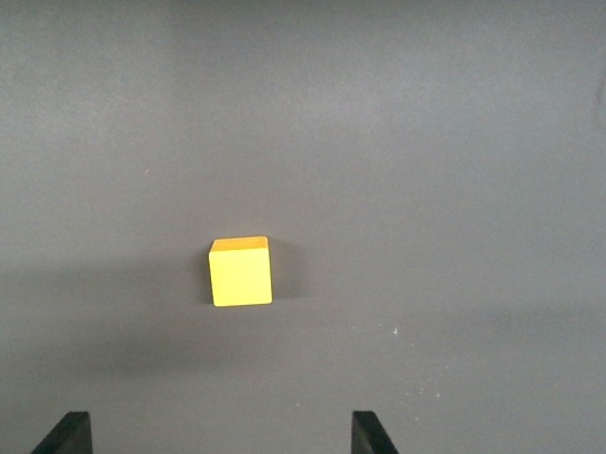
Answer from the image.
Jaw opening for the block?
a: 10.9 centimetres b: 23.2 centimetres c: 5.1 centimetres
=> c
